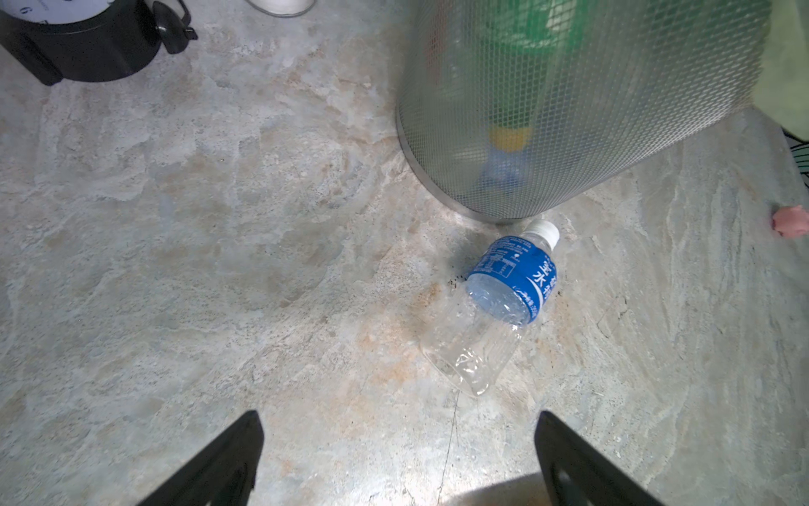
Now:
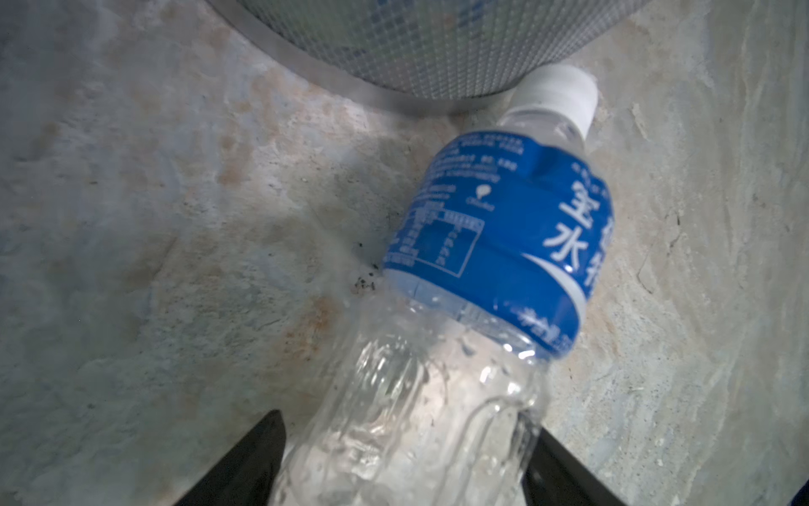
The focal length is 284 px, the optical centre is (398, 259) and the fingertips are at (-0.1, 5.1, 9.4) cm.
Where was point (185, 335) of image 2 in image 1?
[386, 281]
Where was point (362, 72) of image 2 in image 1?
[464, 203]
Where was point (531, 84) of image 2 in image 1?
[533, 223]
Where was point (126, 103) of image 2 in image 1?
[386, 202]
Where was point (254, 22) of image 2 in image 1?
[431, 183]
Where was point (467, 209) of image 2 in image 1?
[510, 259]
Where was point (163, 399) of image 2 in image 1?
[374, 302]
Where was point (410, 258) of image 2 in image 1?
[489, 270]
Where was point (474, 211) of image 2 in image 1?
[513, 260]
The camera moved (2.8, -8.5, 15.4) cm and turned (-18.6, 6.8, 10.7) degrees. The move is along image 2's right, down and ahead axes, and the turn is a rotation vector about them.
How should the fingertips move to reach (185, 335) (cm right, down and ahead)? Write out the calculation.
Same point in image 1: (386, 281)
Lens distortion: small
With the camera's turn undone = (386, 281) rotated by (18.6, -6.8, -10.7) degrees = (347, 193)
Disparity in x = 347 - 185 = 162 px
Pixels from centre = 347 - 398 = -51 px
Depth = (focal length * move right - pixels from centre * move ahead) / disparity = (284 * 2.8 - (-51) * 15.4) / 162 = (795.2 - (-785.4)) / 162 = 1580.6 / 162 = 9.8 cm
Right of the camera ~ -7.3 cm
Down from the camera ~ 2.4 cm
From the fingertips = (right, down, depth) - fingertips = (-7.3, 2.4, 9.8) - (-0.1, 5.1, 9.4) = (-7.2, -2.7, 0.4) cm
Between the fingers? no
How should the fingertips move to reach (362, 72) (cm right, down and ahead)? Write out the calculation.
Same point in image 1: (464, 203)
Lens distortion: small
With the camera's turn undone = (464, 203) rotated by (18.6, -6.8, -10.7) degrees = (414, 89)
Disparity in x = 414 - 362 = 52 px
Pixels from centre = 414 - 398 = 16 px
Depth = (focal length * move right - pixels from centre * move ahead) / disparity = (284 * 2.8 - 16 * 15.4) / 52 = (795.2 - 246.4) / 52 = 548.8 / 52 = 10.6 cm
Right of the camera ~ -1.4 cm
Down from the camera ~ -6.5 cm
From the fingertips = (right, down, depth) - fingertips = (-1.4, -6.5, 10.6) - (-0.1, 5.1, 9.4) = (-1.3, -11.6, 1.2) cm
Between the fingers? no
